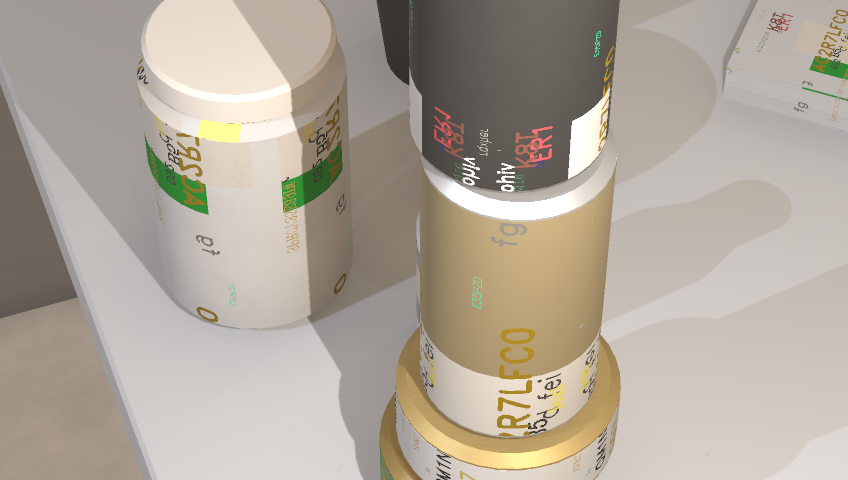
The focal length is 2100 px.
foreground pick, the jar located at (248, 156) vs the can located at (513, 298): the can
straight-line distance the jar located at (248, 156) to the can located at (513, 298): 15.5 cm
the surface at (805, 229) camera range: 93.9 cm
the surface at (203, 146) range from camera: 81.5 cm
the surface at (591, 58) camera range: 64.9 cm
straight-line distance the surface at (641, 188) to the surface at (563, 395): 22.1 cm
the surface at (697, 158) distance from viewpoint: 97.0 cm
